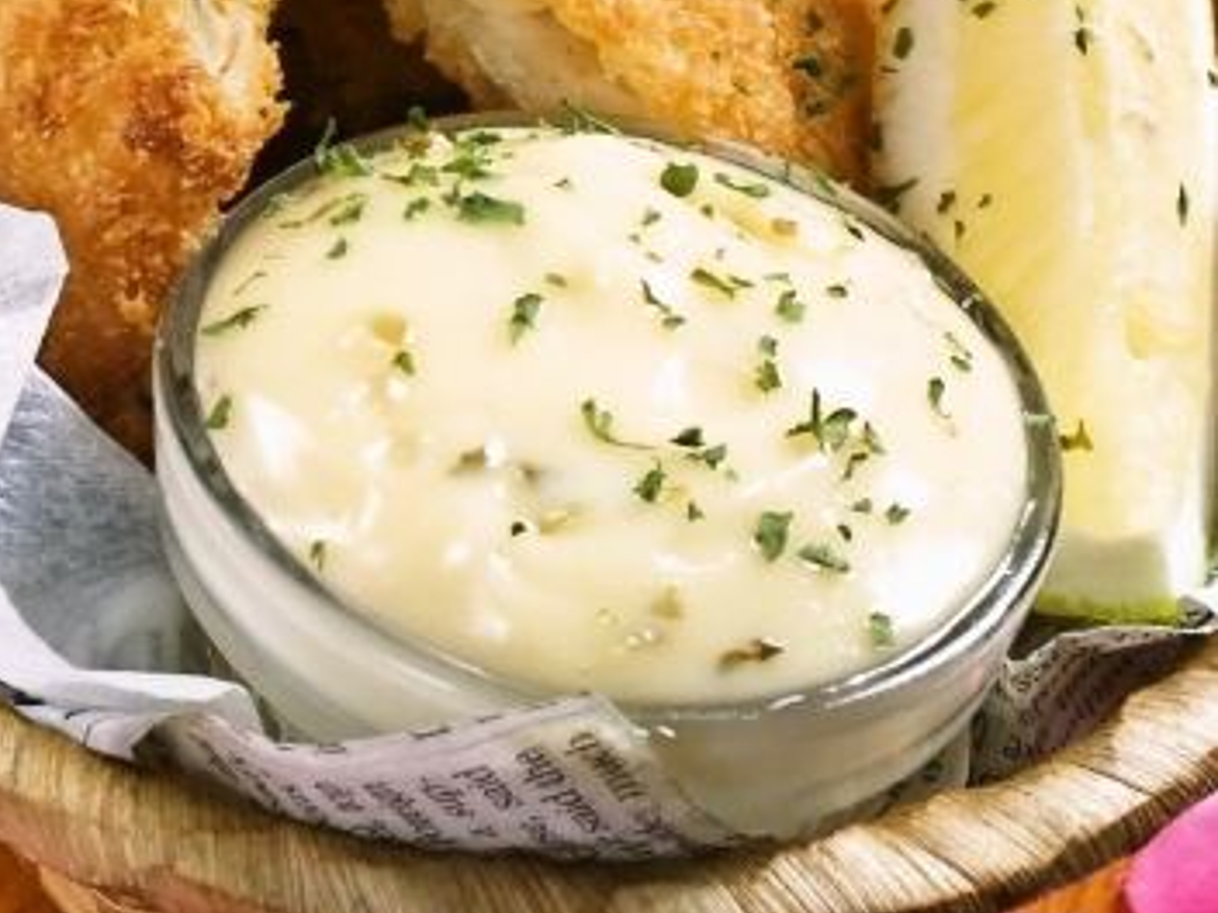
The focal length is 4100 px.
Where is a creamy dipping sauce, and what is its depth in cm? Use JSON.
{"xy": [607, 413], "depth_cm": 30.4}
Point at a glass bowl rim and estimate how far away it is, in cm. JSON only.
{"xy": [641, 714], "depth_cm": 29.2}
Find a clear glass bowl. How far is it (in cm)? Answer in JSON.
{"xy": [434, 689], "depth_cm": 29.6}
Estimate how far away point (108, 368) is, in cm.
35.0
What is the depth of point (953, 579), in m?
0.307
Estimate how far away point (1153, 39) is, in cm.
36.2
